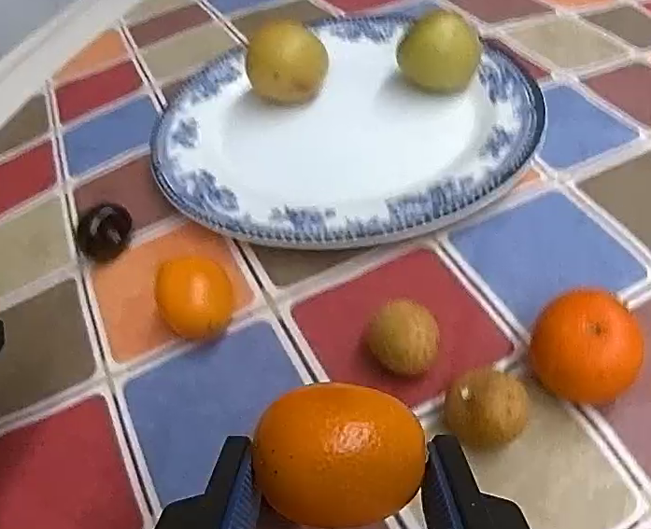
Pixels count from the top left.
### Quick one: depth of the blue-rimmed white plate seen at (332,160) (meters)? Round it.
0.29 metres

### Could you estimate how far point (132,93) is from the camera (meters)? Round it.
0.38 metres

### How much distance separates the camera from point (268,159) (meters)? Round it.
0.30 metres

